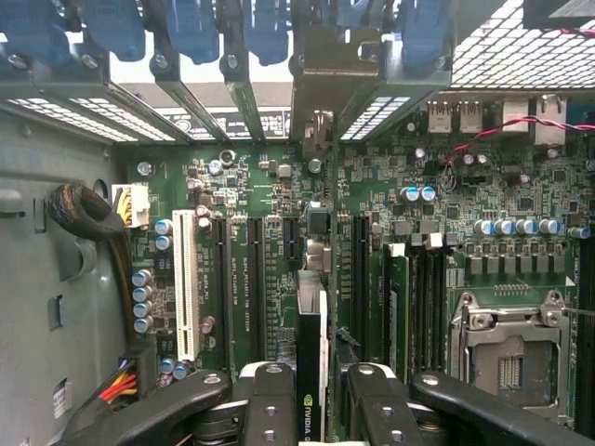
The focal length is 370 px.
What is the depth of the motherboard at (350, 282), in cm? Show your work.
Physical size ≈ 27.2 cm
Endpoints: (134, 292), (579, 273)
Size in the image = sqrt((579 - 134)^2 + (292 - 273)^2) = 445 px
Distance = focal length * physical size / size in the image = 370 * 27.2 / 445 = 22.6 cm
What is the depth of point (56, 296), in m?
0.159
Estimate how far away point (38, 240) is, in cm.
14.8
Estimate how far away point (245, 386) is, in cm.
10.1
